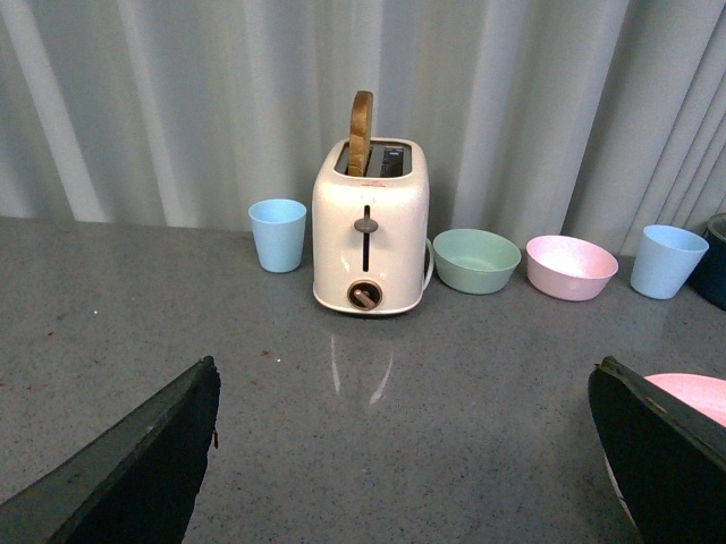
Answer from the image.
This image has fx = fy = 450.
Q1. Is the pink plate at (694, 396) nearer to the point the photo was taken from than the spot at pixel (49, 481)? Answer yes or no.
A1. No.

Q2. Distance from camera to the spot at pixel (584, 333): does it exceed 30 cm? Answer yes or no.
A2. Yes.

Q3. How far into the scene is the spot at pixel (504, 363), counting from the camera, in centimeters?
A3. From the viewpoint of this photo, the spot at pixel (504, 363) is 49.8 cm away.

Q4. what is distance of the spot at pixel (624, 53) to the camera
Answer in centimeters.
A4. The depth of the spot at pixel (624, 53) is 59.7 cm.

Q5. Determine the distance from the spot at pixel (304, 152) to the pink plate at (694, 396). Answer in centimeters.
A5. distance from the spot at pixel (304, 152) to the pink plate at (694, 396) is roughly 57.9 cm

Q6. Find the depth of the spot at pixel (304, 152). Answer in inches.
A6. From where the picture was taken, the spot at pixel (304, 152) is about 27.6 in away.

